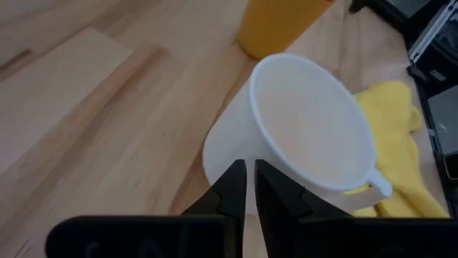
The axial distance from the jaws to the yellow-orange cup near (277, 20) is 16 centimeters.
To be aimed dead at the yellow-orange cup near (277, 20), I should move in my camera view up.
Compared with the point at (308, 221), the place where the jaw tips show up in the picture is higher.
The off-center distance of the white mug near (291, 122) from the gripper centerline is 4 centimeters to the right.
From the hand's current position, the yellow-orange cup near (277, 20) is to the right.
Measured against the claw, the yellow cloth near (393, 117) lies right.
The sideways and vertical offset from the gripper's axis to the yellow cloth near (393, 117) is 19 centimeters to the right and 3 centimeters down.
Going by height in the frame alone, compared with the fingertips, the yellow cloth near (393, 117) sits higher.
